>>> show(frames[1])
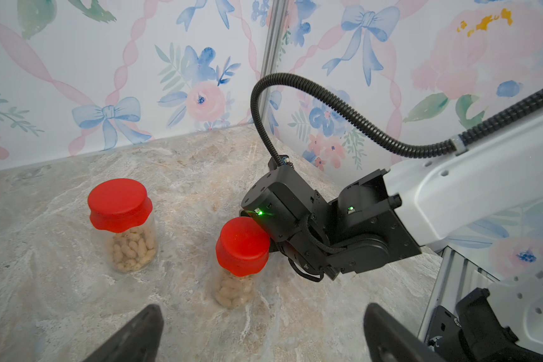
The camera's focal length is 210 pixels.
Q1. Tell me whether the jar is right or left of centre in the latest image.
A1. left

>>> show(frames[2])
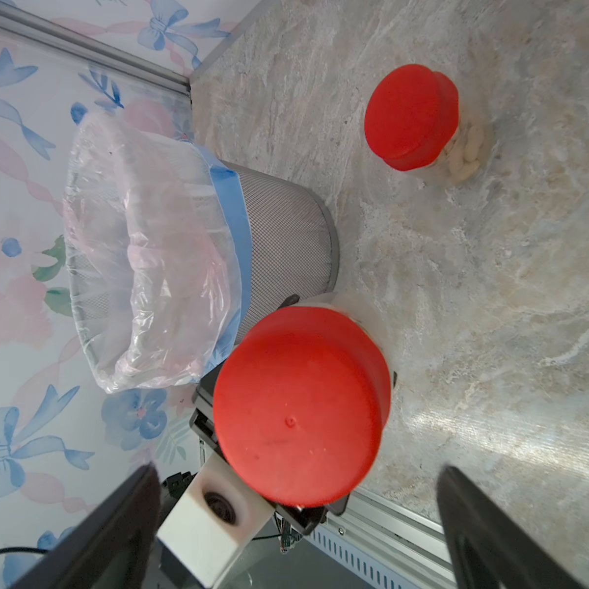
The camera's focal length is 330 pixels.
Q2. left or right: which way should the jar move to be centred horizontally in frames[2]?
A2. left

